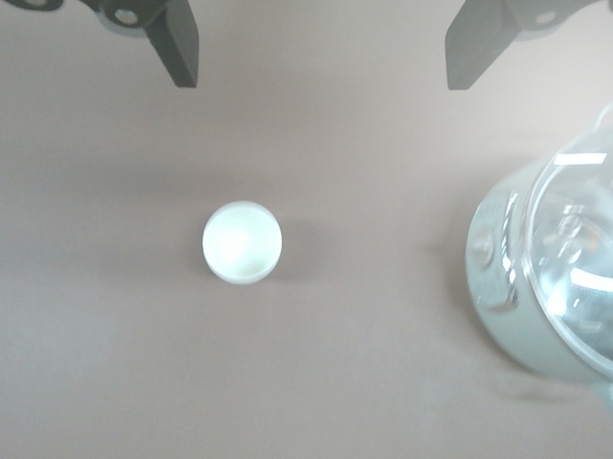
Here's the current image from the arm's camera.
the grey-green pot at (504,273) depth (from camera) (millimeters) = 394
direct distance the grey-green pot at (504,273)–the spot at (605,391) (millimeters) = 128
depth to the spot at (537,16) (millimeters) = 104
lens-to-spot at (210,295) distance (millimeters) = 480
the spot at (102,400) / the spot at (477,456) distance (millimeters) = 410
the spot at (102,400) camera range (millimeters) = 451
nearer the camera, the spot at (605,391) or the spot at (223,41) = spot at (605,391)
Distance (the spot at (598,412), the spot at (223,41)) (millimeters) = 630
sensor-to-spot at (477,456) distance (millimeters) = 460
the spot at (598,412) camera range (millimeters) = 476
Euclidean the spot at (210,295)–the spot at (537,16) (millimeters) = 431
